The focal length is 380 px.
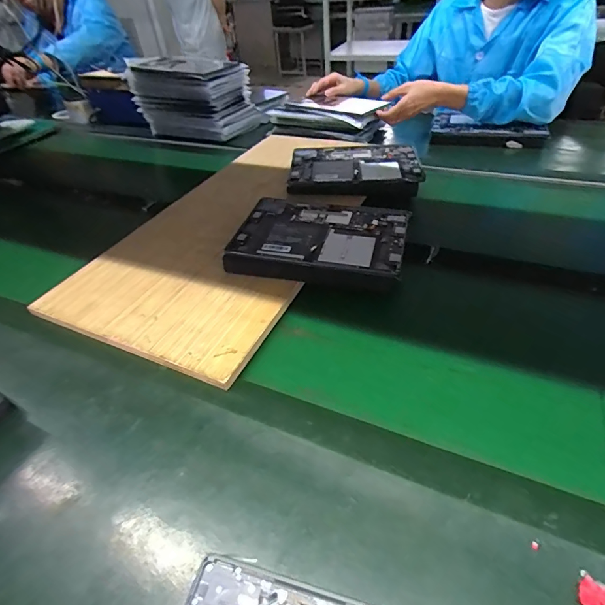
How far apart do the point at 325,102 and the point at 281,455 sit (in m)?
0.961

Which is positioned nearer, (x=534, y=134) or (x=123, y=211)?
(x=534, y=134)

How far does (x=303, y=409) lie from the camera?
405 millimetres

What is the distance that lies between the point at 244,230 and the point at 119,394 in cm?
29.4

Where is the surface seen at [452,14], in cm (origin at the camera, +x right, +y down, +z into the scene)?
(39.9, -76.8, 102.3)

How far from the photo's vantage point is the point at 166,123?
1.088 meters

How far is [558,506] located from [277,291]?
373mm

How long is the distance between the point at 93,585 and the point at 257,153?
79.8 cm

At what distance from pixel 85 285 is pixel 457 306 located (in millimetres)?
574

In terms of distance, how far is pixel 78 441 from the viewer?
0.419m

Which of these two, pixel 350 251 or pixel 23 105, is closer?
pixel 350 251

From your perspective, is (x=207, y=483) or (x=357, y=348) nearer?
(x=207, y=483)

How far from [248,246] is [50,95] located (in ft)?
4.954

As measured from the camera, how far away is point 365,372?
0.446 meters

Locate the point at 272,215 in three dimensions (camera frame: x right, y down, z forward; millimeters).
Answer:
(-48, -140, 621)

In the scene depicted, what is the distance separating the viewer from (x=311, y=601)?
27.6 cm

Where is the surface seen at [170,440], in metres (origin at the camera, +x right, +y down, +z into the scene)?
(-0.138, 0.144, 0.400)

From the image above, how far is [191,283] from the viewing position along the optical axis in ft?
1.838

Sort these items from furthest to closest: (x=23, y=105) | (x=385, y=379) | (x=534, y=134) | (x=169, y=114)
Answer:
(x=23, y=105), (x=169, y=114), (x=534, y=134), (x=385, y=379)

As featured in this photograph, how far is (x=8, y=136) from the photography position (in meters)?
1.111

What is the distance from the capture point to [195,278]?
56.9 cm

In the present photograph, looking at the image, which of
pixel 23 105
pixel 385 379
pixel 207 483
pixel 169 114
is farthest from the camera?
pixel 23 105

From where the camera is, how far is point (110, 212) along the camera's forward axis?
105.9 cm
